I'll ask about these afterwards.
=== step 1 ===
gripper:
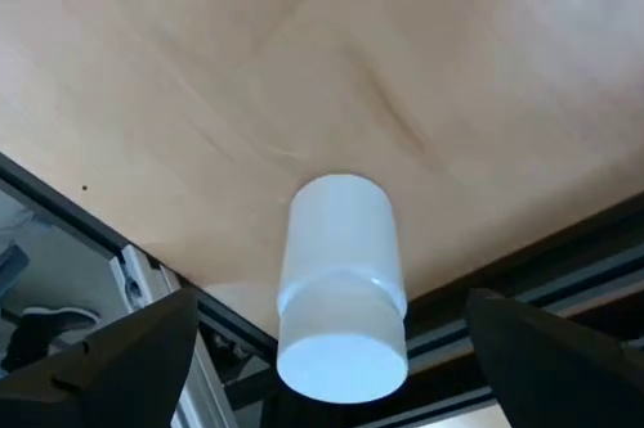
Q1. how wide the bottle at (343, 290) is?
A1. 0.039 m

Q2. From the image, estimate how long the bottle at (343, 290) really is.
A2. 0.081 m

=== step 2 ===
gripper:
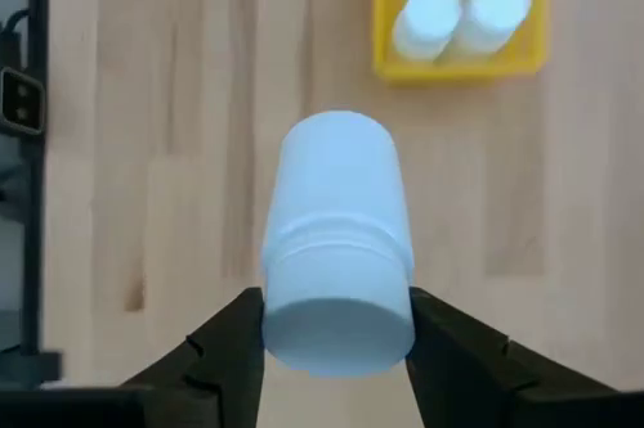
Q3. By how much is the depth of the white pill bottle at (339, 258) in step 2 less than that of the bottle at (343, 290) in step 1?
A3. 0.036 m

